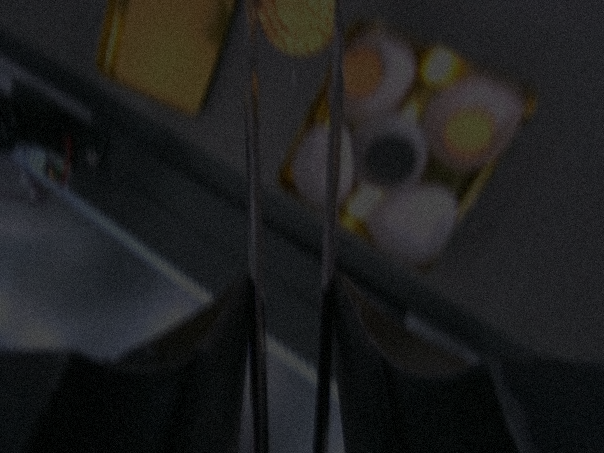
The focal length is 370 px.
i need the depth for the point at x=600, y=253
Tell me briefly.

It's about 317mm away.

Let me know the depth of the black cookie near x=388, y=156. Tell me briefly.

The depth is 351mm.

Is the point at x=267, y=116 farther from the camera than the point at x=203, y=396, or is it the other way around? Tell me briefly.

Looks like the point at x=267, y=116.

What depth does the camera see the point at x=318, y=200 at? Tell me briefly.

That's 375mm.

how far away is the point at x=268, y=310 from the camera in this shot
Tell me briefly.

I'd say 438mm.

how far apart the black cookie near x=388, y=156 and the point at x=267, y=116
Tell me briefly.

Around 146mm.

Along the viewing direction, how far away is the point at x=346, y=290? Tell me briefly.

Depth: 120mm.

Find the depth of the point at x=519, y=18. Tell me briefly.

316mm or so.

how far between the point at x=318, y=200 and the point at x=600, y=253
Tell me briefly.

Around 254mm, point to point.

